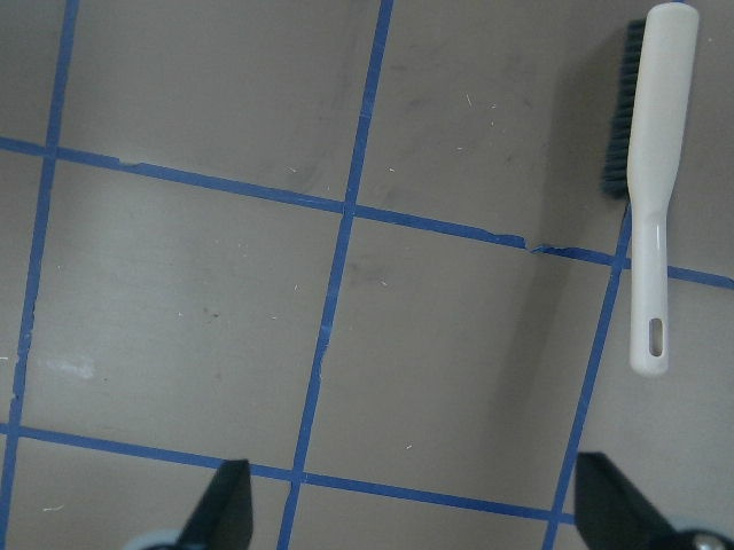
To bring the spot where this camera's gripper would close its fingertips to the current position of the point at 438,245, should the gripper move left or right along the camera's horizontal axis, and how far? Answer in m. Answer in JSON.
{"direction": "right", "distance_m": 0.047}

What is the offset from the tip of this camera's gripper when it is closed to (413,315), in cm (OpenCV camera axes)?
(2.6, -2.5, 29.5)

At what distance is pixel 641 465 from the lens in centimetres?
48.2

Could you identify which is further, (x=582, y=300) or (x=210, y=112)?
(x=582, y=300)

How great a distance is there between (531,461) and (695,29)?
369 millimetres

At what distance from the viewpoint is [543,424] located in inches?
18.61

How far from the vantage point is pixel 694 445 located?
0.482 meters

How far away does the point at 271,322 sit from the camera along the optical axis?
17.72 inches

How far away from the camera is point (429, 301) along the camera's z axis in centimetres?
45.5

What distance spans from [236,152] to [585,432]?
15.24 inches

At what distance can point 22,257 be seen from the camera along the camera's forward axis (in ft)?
1.425

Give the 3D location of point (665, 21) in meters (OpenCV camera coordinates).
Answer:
(0.215, -0.185, 0.383)

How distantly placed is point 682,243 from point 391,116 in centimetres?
27.4

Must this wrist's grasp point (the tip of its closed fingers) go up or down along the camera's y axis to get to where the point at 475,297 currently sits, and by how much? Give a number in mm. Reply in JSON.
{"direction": "up", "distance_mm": 40}

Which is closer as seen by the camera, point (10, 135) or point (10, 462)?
point (10, 135)

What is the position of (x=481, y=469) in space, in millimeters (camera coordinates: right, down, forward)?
(100, 172, 475)

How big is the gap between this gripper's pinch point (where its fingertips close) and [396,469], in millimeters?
331

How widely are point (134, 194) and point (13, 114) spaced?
0.112 meters

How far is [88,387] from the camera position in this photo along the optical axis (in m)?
0.450

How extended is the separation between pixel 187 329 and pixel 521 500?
33.2cm

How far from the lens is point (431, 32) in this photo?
42.7cm

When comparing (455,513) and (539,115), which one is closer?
(539,115)

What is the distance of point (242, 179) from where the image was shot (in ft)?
1.427

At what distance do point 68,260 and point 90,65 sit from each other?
157mm

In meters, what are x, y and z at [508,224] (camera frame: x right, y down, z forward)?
(0.118, -0.045, 0.449)
